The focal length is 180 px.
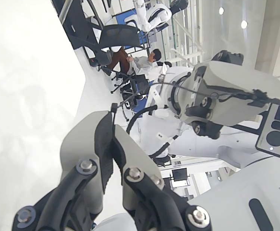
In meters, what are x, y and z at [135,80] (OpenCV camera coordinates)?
(-0.086, -0.704, 3.646)

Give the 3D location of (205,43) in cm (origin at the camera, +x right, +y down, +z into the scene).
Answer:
(210.8, -236.4, 630.8)

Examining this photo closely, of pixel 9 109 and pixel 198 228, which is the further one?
pixel 9 109

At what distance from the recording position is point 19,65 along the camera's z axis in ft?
1.059

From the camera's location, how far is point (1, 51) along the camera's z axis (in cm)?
28.3

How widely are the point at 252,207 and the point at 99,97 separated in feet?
10.127

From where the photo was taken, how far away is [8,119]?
0.876 feet

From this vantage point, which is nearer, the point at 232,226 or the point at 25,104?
the point at 25,104

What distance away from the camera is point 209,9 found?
574.0 centimetres

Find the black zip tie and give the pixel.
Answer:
(112, 108)

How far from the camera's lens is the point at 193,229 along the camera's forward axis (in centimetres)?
6.9

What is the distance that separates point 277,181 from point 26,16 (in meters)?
0.646

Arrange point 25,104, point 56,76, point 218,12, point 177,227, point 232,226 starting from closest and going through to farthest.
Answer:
point 177,227 → point 25,104 → point 232,226 → point 56,76 → point 218,12

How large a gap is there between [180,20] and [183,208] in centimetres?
713.0

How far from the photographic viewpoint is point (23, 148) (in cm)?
28.7

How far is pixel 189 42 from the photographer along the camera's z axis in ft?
21.131

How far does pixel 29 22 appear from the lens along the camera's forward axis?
1.274ft

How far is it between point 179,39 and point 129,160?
23.100ft
